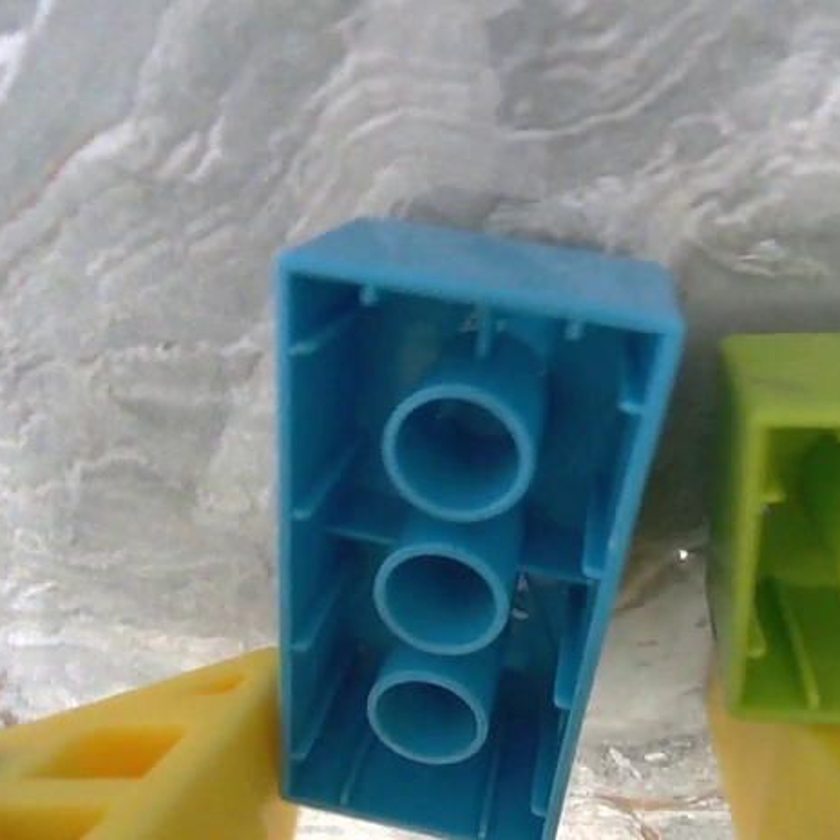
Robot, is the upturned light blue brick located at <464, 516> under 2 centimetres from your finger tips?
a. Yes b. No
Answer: b.
